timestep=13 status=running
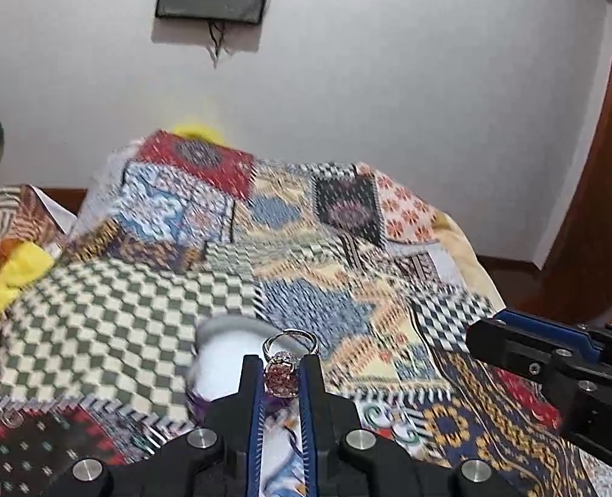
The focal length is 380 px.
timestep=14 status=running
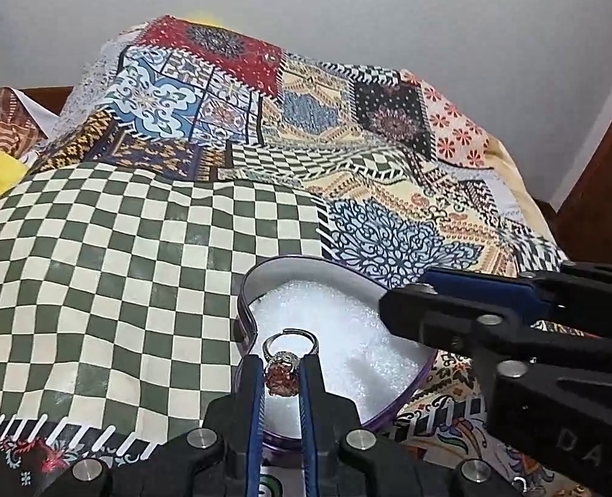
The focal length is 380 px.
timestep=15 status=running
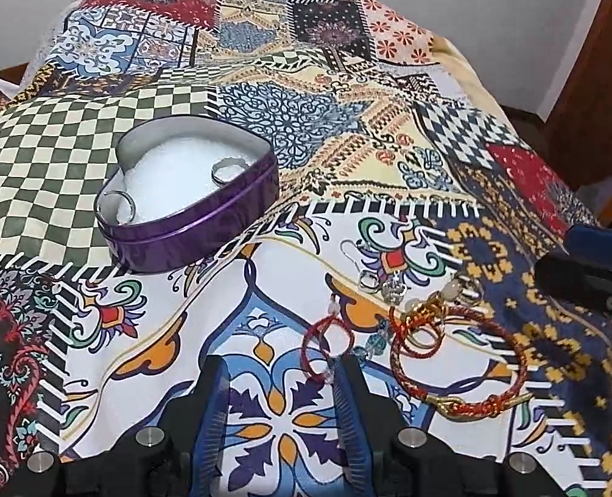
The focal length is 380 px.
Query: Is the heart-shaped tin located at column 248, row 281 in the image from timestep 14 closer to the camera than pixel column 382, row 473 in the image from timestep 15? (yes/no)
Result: No
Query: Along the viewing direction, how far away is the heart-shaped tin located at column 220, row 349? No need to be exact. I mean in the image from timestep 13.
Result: ~302 mm
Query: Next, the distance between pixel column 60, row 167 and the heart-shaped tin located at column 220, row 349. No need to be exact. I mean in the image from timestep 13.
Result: ~1490 mm
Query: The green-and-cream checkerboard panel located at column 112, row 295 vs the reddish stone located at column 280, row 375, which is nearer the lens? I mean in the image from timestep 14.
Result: The reddish stone
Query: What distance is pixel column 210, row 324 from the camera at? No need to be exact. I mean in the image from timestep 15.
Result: ~142 mm
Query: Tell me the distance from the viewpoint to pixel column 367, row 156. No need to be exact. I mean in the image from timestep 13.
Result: ~1601 mm
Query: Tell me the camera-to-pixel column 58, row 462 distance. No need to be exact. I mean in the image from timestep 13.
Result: ~174 mm
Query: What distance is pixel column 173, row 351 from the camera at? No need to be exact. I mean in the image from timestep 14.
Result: ~171 mm
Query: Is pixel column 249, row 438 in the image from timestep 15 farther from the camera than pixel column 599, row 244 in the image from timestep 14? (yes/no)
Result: No
